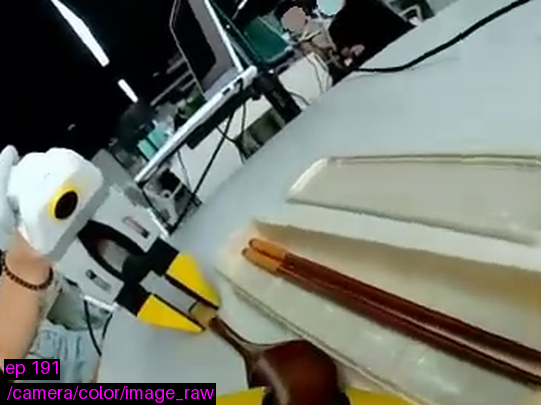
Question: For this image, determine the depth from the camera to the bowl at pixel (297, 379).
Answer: Approximately 117 mm.

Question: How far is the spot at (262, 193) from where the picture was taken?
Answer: The spot at (262, 193) sits about 373 mm away.

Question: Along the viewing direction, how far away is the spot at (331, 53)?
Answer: Its depth is about 2082 mm.

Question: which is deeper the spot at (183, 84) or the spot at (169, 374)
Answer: The spot at (183, 84) is further.

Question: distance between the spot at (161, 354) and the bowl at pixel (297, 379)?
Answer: I'd say 179 mm.

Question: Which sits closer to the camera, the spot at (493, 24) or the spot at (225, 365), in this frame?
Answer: Closer: the spot at (225, 365)

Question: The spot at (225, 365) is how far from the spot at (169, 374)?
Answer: My estimate is 69 mm.

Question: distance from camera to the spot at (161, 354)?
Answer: About 250 mm.

